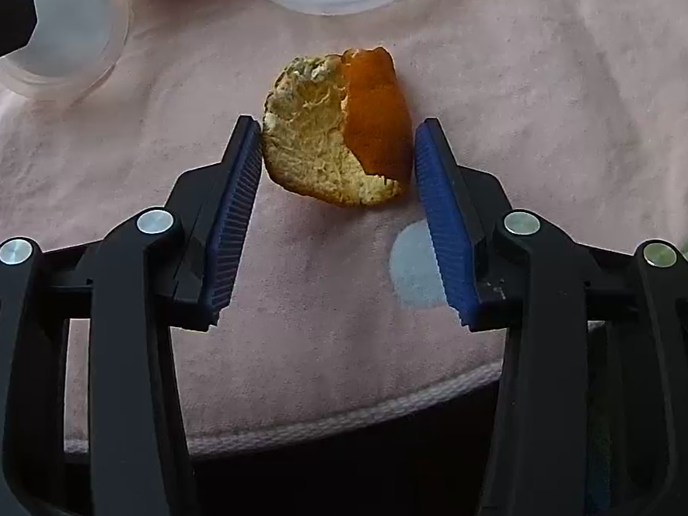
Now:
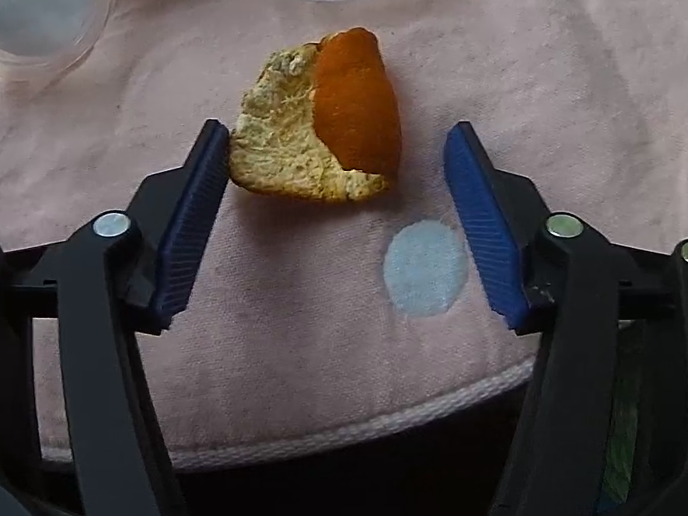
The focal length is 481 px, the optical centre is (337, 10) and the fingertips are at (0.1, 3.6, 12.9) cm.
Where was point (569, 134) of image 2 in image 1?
[564, 135]
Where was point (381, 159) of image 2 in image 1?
[398, 166]
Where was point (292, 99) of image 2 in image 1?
[308, 105]
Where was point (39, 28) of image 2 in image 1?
[63, 49]
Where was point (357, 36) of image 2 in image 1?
[379, 55]
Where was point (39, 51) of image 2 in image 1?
[63, 72]
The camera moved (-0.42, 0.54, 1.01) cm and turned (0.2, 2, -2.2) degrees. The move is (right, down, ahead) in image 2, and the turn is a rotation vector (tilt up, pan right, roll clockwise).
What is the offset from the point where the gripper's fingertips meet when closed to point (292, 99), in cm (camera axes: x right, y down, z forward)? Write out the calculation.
In image 1: (308, 105)
Lens distortion: small
Corrected for the turn = (308, 105) rotated by (-0.2, -2, 2.2) degrees = (287, 106)
Parallax in y = 106 − 99 = 7 px, too small to triangulate
Estimated depth ≈ 12.0 cm
Right of the camera = (x − centre x) × depth / focal length = (292 − 337) × 12.0 / 481 = -1.1 cm
Down from the camera = (y − centre y) × depth / focal length = (99 − 10) × 12.0 / 481 = 2.2 cm
Offset = (right, down, depth) − fingertips = (-1.1, 2.2, 12.0) − (0.1, 3.6, 12.9) = (-1.2, -1.4, -0.9) cm
Between the fingers? maybe
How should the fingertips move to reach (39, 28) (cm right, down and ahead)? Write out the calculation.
In image 1: (63, 49)
Lens distortion: too large to triangulate
Estimated depth ≈ 14.8 cm
Right of the camera ≈ -10.7 cm
Down from the camera ≈ 0.6 cm
Offset = (right, down, depth) − fingertips = (-10.7, 0.6, 14.8) − (0.1, 3.6, 12.9) = (-10.8, -3.0, 1.9) cm
Between the fingers? no
